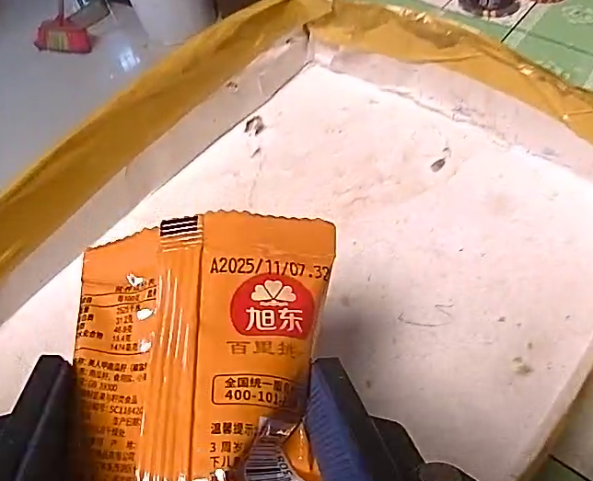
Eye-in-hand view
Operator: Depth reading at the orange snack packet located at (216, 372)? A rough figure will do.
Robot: around 11 cm
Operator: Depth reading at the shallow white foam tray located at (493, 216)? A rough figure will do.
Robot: around 20 cm
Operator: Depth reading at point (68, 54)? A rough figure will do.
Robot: around 197 cm
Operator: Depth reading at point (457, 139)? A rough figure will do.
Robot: around 23 cm
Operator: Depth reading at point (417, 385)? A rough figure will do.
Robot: around 17 cm
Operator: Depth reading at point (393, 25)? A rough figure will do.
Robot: around 23 cm
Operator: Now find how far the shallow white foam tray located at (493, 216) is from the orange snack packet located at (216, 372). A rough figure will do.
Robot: around 13 cm
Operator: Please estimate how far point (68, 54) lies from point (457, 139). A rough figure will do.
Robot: around 209 cm
